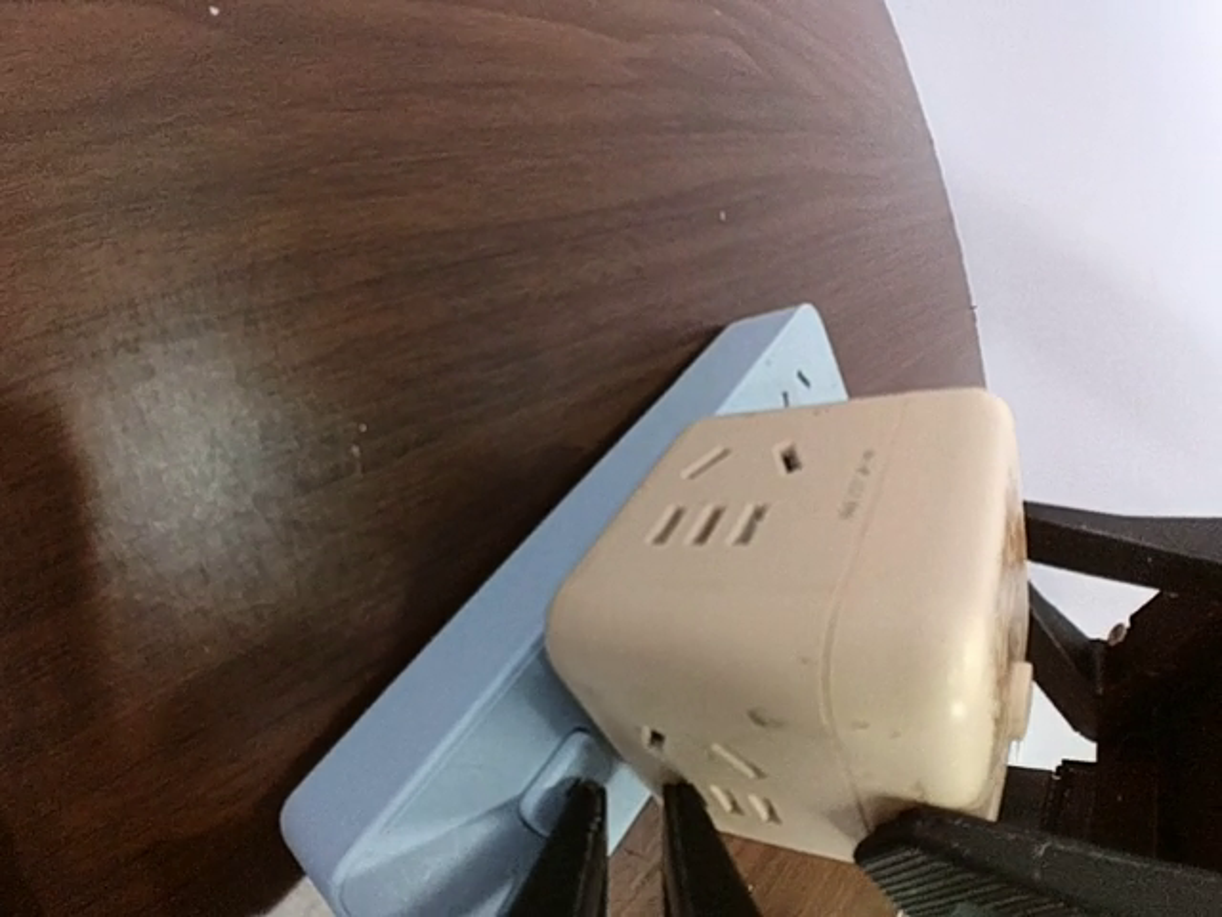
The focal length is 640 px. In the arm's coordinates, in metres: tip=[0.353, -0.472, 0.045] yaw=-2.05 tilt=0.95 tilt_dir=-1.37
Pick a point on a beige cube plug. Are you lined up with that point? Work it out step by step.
Beige cube plug: pixel (791, 631)
Going straight down, the gripper lands at: (634, 811)
Offset right in the picture ≈ -0.014 m, ignoring height (the point only appears right of the landing spot because of the viewpoint)
Offset up in the picture ≈ 0.034 m
Picture right, in the arm's axes = (cos(yaw), sin(yaw)) = (cos(-2.05), sin(-2.05)) = (-0.461, -0.887)
Picture up, in the arm's axes = (-sin(yaw), cos(yaw)) = (0.887, -0.461)
Move = offset right * picture right + offset up * picture up = -0.014 * (-0.461, -0.887) + 0.034 * (0.887, -0.461) = (0.037, -0.003) m
New position = tip + move = (0.353, -0.472) + (0.037, -0.003) = (0.390, -0.475) m
Length of the move = sqrt(0.037^2 + (-0.003)^2) = 0.037 m
Lined up (within 0.02 m)? 0.037 >= 0.02, so no
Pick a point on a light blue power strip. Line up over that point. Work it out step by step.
Light blue power strip: pixel (426, 812)
Going straight down, the gripper lands at: (634, 811)
Offset right in the picture ≈ -0.032 m
Offset up in the picture ≈ 0.006 m
Picture right, in the arm's axes = (cos(yaw), sin(yaw)) = (cos(-2.05), sin(-2.05)) = (-0.461, -0.887)
Picture up, in the arm's axes = (-sin(yaw), cos(yaw)) = (0.887, -0.461)
Move = offset right * picture right + offset up * picture up = -0.032 * (-0.461, -0.887) + 0.006 * (0.887, -0.461) = (0.020, 0.026) m
New position = tip + move = (0.353, -0.472) + (0.020, 0.026) = (0.373, -0.446) m
Length of the move = sqrt(0.020^2 + 0.026^2) = 0.033 m
Lined up already (within 0.02 m)? 0.033 >= 0.02, so no
